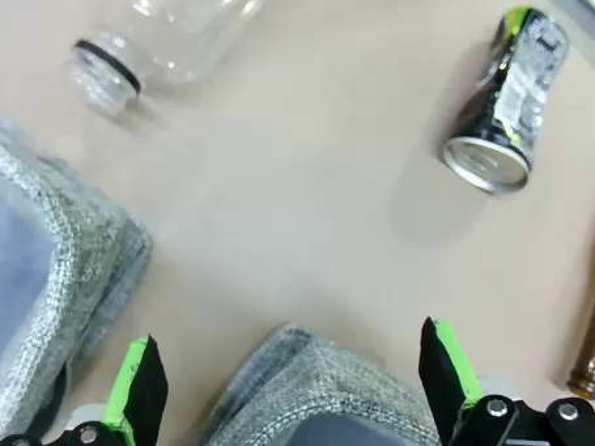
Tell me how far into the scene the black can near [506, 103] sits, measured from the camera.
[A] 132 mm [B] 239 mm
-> [B] 239 mm
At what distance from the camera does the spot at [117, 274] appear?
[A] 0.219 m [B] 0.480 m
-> [A] 0.219 m
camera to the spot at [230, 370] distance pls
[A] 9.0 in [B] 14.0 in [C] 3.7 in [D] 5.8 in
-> [A] 9.0 in
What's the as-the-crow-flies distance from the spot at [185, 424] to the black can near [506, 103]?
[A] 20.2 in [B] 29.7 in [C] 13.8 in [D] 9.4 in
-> [D] 9.4 in
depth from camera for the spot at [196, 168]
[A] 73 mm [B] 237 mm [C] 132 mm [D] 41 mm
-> [B] 237 mm
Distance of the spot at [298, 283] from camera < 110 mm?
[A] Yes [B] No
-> [B] No
